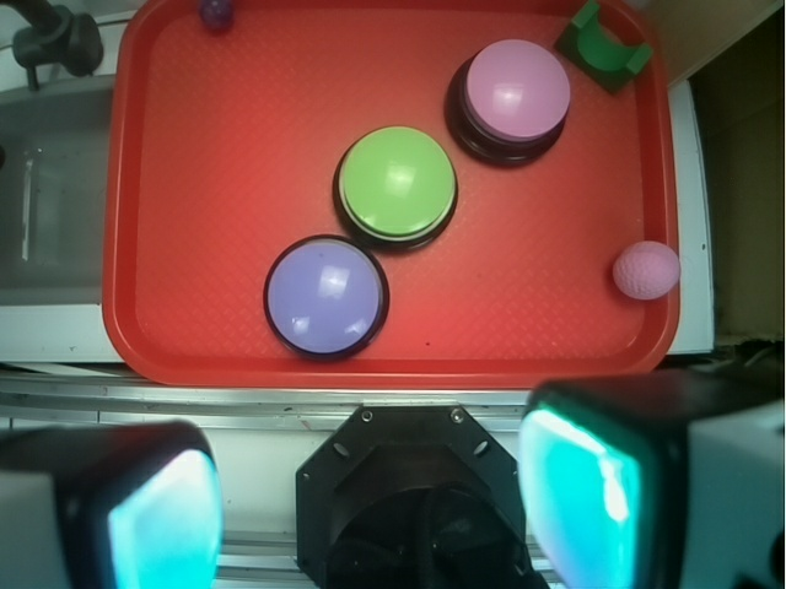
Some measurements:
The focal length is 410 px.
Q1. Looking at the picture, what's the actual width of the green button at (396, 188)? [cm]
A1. 8.0 centimetres.

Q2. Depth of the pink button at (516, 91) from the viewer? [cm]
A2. 26.1 centimetres.

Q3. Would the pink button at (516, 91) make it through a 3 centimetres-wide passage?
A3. No.

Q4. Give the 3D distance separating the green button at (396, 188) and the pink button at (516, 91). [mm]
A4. 104 millimetres.

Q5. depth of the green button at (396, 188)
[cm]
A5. 25.9 centimetres.

